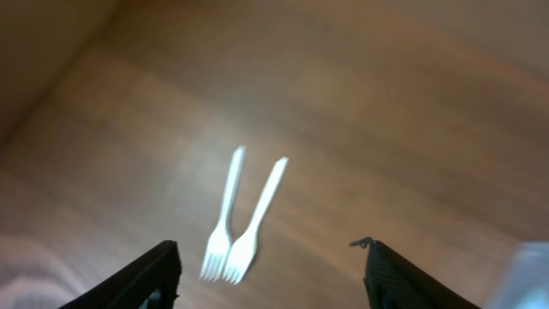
left shift needed to align gripper with the white fork @ <218, 248>? Return JSON.
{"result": true}
Moving forward 49 cm along where it's aimed, does the hand stay short of the white fork @ <218, 248>? Return JSON.
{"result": false}
